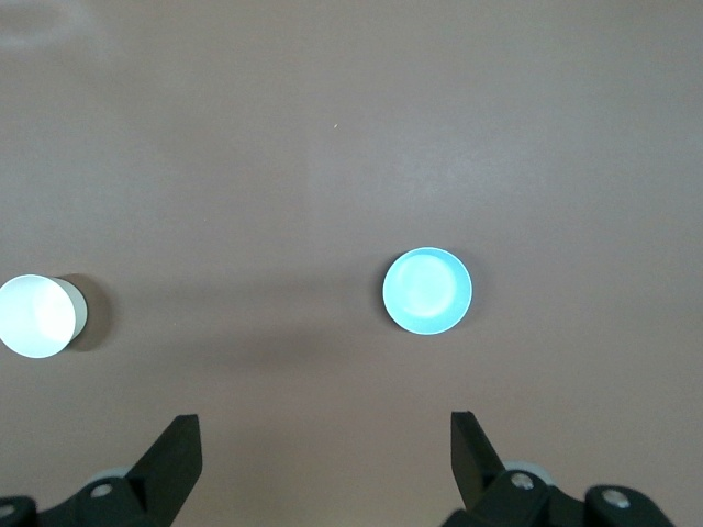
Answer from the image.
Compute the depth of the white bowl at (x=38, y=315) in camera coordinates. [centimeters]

60.3 cm

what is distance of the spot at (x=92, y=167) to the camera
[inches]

24.1 in

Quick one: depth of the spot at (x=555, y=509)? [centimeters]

9.9 cm

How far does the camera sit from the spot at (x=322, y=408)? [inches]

25.2 in

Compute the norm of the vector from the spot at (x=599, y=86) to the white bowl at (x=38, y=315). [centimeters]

84.9 cm

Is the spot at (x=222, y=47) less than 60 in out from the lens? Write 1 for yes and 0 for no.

1

